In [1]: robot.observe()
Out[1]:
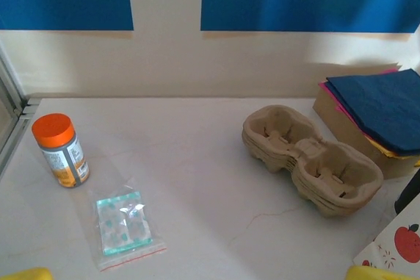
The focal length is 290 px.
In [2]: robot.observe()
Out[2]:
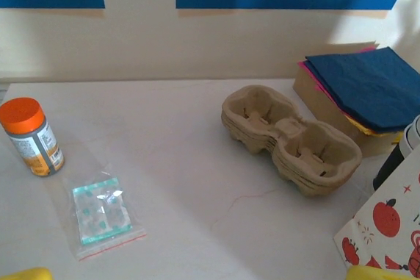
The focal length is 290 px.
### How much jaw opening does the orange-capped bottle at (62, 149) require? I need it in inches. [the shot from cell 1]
2.0

